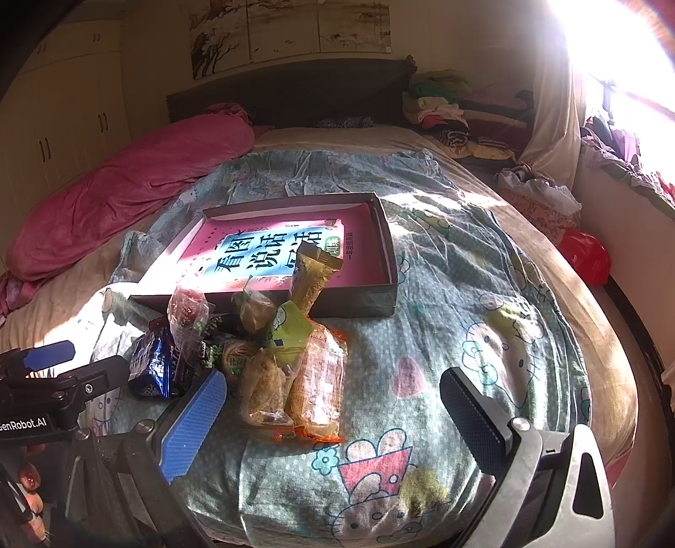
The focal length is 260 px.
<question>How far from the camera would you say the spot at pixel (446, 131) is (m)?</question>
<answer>Its depth is about 1.233 meters.</answer>
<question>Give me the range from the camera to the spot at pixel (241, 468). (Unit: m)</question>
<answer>Somewhere near 0.150 meters.</answer>
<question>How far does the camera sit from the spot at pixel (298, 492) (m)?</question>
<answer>0.142 meters.</answer>
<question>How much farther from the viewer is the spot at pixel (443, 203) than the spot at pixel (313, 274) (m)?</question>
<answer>0.238 meters more distance.</answer>
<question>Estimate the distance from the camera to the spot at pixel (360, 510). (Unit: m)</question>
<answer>The depth is 0.137 meters.</answer>
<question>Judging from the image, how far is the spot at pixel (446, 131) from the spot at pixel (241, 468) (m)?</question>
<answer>About 1.727 meters, straight-line.</answer>
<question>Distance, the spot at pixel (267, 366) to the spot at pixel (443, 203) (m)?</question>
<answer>It comes to 0.431 meters.</answer>
